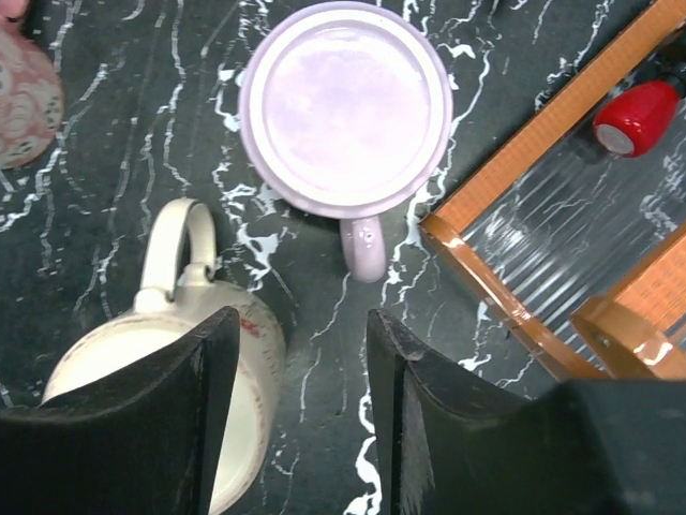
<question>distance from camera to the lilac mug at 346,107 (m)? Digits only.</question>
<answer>0.220</answer>
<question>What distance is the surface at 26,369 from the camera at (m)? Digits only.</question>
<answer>0.304</answer>
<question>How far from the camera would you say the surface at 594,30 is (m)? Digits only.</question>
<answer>0.308</answer>
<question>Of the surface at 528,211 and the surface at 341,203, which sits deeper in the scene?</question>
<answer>surface at 528,211</answer>
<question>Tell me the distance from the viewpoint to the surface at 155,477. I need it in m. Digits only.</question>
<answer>0.074</answer>
